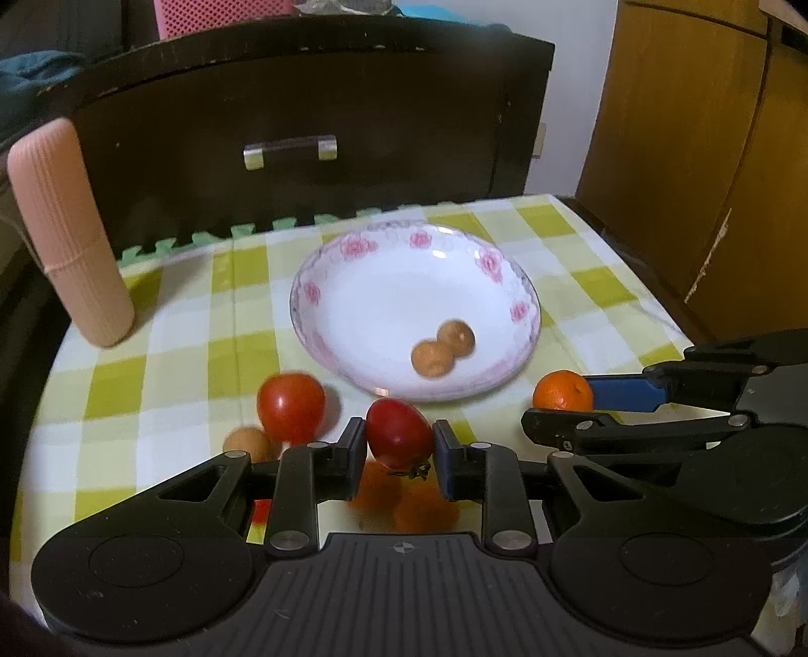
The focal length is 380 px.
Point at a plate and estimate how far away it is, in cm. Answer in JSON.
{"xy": [377, 290], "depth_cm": 30.7}
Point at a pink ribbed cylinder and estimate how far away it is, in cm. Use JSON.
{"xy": [96, 307], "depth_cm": 22.2}
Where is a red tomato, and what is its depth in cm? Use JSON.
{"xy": [290, 397], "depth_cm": 20.4}
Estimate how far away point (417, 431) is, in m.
0.14
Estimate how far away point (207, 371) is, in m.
0.25
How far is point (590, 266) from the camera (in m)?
0.36
